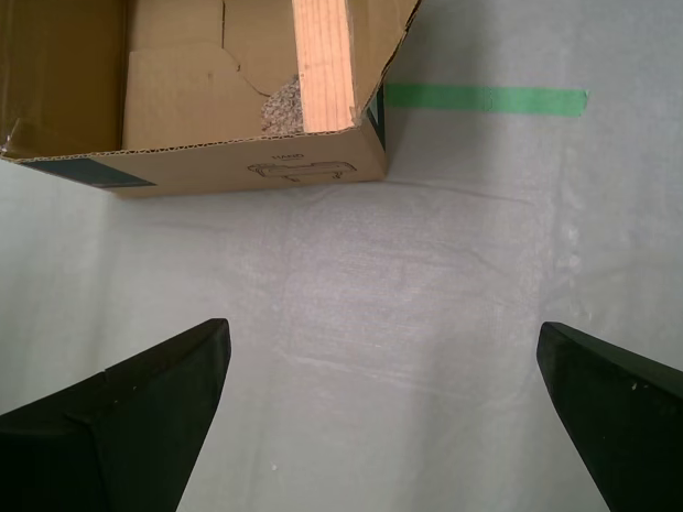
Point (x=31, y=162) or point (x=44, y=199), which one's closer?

Point (x=31, y=162) is closest.

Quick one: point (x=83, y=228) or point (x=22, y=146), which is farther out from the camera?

Point (x=83, y=228) is the more distant one.

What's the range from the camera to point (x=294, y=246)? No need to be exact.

Approximately 33 centimetres.

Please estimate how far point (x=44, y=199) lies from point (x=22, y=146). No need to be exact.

~12 centimetres

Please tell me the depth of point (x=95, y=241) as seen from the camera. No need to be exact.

37 centimetres or so.

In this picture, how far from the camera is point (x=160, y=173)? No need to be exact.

Somewhere near 29 centimetres.

